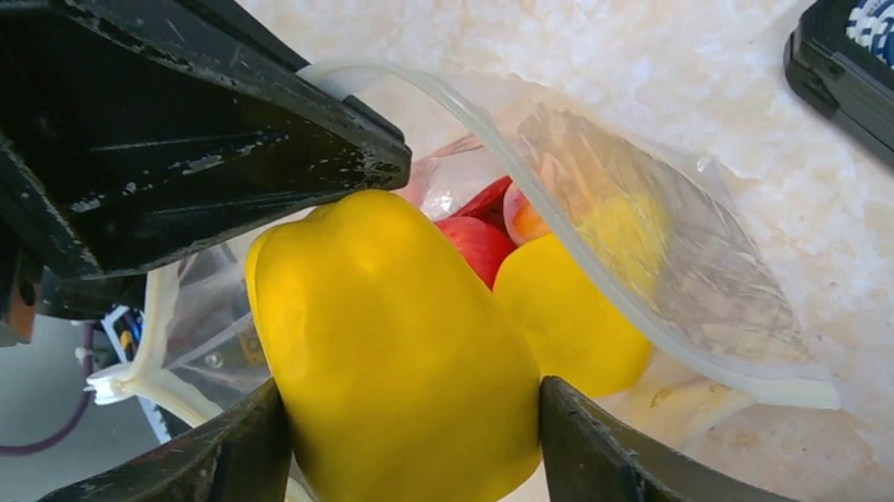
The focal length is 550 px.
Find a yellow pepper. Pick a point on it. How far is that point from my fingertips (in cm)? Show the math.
Where the fingertips would meet: at (419, 386), depth ≈ 14.9 cm
Yellow pepper: at (399, 357), depth ≈ 12.7 cm
Forward = object depth - fingertip depth = 12.7 - 14.9 = -2.2 cm
Right of the fingertips ≈ -0.4 cm
Down from the fingertips ≈ -1.0 cm
Straight-line distance = √(forward² + right² + down²) = √((-2.2)² + (-0.4)² + (-1.0)²) = 2.4 cm
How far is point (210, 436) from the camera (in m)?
0.100
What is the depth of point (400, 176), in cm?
14.3
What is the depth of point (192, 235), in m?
0.128
